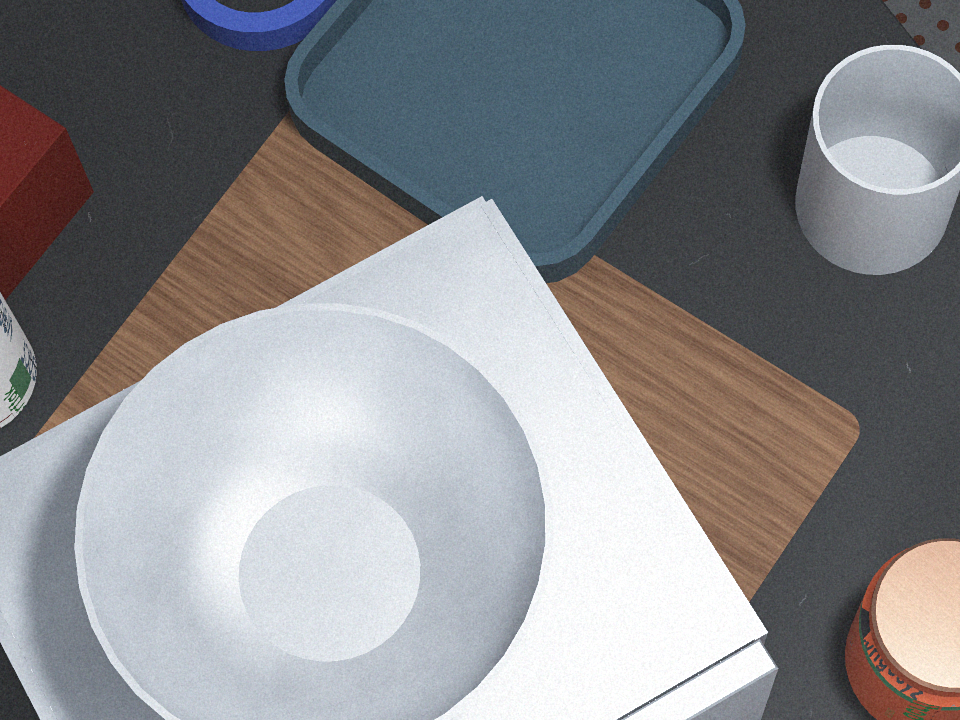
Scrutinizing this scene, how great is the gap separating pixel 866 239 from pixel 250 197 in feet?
1.177

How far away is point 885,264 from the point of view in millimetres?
1407

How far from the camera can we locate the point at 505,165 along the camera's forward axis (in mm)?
1450

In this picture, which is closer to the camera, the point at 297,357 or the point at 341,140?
the point at 297,357

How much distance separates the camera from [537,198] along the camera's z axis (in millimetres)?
1442

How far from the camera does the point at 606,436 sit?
3.395ft

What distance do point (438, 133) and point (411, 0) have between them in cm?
9.0

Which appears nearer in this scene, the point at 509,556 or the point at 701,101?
the point at 509,556

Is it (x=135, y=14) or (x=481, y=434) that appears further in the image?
(x=135, y=14)

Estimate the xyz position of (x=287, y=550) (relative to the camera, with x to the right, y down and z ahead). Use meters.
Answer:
(-0.079, 0.078, 1.018)

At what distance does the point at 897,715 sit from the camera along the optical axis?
129.4 cm

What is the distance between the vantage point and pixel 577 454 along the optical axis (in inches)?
40.65

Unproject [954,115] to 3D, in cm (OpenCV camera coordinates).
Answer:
(26.3, -13.5, 136.9)

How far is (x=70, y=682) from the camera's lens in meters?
1.006

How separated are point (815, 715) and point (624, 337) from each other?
0.240m

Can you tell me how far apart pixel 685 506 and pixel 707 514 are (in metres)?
0.355

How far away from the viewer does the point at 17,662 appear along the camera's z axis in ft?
3.312
